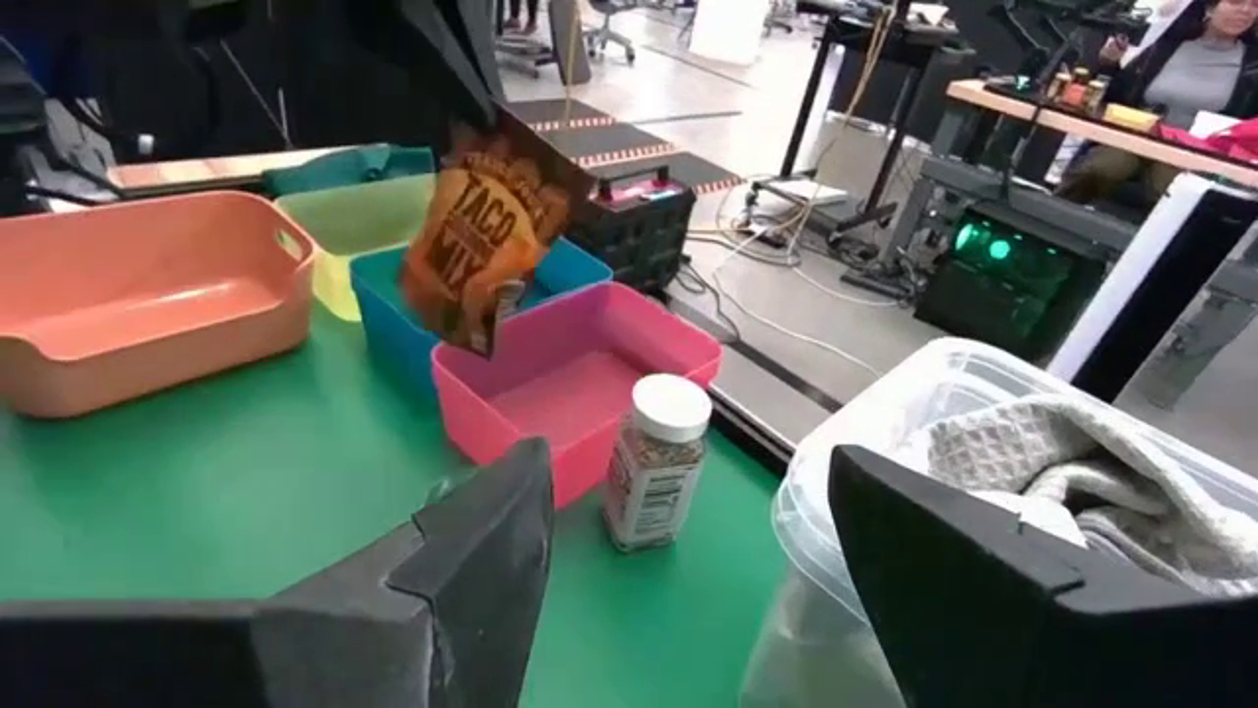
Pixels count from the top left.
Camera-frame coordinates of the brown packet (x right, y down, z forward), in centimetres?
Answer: (-6.0, -7.4, 29.2)
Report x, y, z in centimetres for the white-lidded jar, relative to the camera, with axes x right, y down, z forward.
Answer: (1.0, 5.7, 35.5)
